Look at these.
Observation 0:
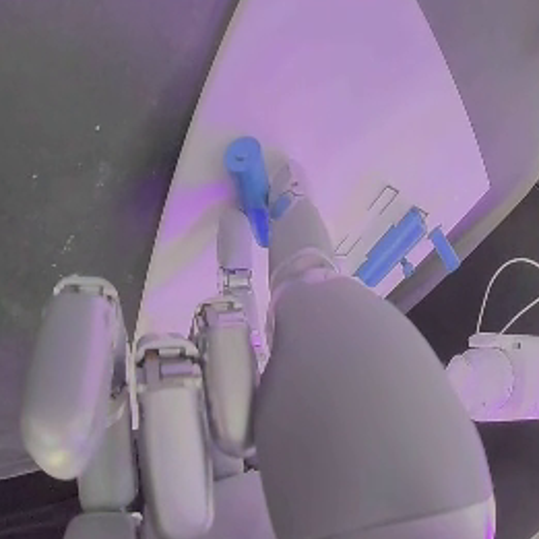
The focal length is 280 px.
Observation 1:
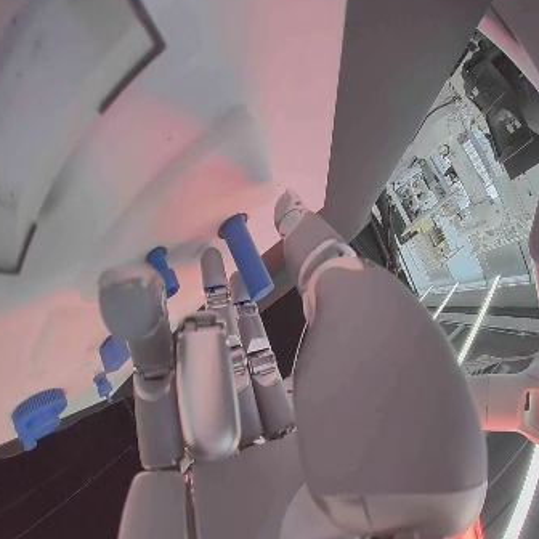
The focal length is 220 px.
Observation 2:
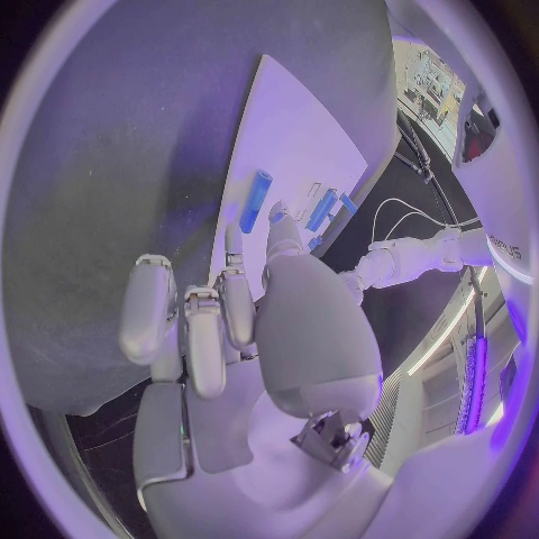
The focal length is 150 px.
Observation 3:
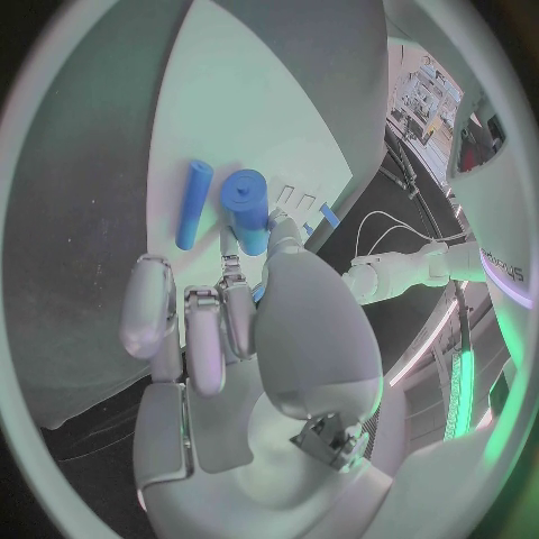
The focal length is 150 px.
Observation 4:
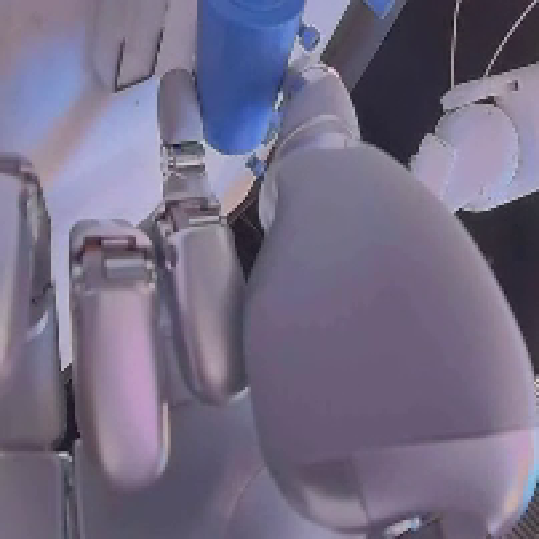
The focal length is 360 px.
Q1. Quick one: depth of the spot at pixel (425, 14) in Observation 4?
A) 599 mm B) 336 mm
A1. A) 599 mm

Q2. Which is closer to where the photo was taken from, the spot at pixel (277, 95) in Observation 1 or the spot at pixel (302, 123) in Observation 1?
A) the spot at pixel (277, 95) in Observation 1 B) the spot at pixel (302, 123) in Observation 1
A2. A) the spot at pixel (277, 95) in Observation 1

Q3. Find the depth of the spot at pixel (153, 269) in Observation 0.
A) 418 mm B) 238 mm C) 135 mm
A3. C) 135 mm

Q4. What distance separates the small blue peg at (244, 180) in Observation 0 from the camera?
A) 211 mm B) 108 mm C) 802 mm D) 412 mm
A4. B) 108 mm

